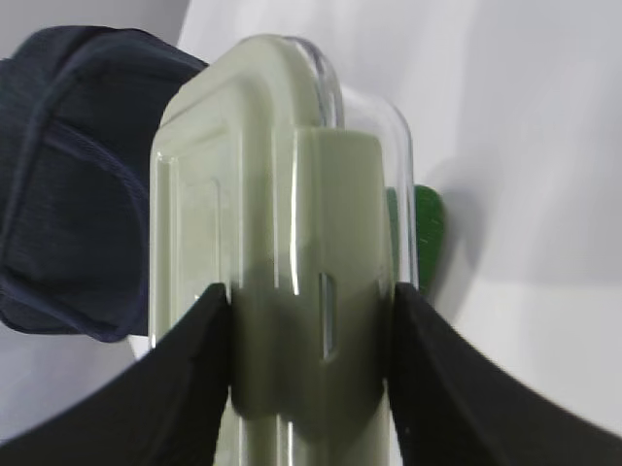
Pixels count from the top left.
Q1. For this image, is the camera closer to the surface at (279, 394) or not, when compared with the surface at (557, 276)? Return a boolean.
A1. true

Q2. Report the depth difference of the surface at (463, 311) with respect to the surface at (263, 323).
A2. Close to 0.157 m.

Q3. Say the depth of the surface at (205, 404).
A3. It's about 0.085 m away.

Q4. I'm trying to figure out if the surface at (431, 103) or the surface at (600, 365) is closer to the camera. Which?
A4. Should be the surface at (600, 365).

